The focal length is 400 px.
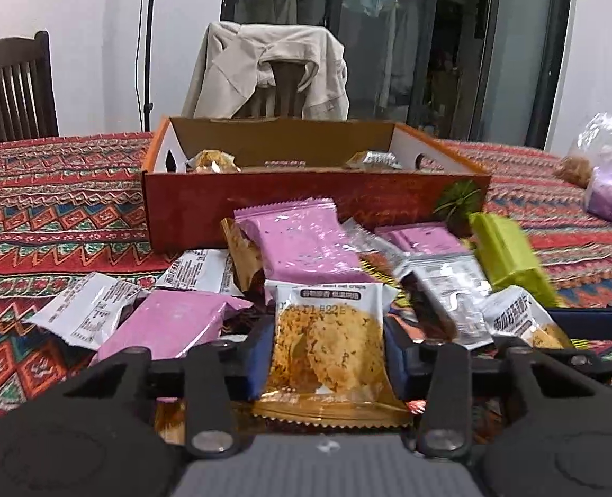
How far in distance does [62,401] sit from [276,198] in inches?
10.02

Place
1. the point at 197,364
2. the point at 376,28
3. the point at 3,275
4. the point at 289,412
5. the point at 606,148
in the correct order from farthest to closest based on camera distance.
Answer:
the point at 376,28, the point at 606,148, the point at 3,275, the point at 289,412, the point at 197,364

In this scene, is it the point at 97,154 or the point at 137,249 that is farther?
the point at 97,154

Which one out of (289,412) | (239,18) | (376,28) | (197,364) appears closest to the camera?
(197,364)

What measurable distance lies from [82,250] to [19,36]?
3.169 ft

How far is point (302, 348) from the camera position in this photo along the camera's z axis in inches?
5.39

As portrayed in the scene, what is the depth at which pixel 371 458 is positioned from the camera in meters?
0.06

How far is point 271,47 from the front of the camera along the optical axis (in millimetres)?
1197

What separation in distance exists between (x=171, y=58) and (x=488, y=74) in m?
1.90

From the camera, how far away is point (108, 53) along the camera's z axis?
5.153 ft

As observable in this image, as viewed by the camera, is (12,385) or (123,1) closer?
(12,385)

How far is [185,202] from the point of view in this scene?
293 millimetres

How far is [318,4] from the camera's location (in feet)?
6.15

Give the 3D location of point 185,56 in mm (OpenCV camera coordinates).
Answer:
(-588, -903, 1675)

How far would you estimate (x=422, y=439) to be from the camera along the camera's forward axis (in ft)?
0.20

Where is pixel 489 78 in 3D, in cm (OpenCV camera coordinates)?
(118.0, -109.8, 219.4)

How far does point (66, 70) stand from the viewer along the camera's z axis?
1173 millimetres

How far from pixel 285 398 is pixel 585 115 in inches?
121.15

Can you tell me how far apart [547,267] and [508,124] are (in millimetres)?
2517

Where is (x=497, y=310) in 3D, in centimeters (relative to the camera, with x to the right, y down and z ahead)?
(10.4, 3.5, 19.6)

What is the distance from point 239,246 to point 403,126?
35.5 cm

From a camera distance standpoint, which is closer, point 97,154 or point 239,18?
point 97,154

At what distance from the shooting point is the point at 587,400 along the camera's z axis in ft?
0.20
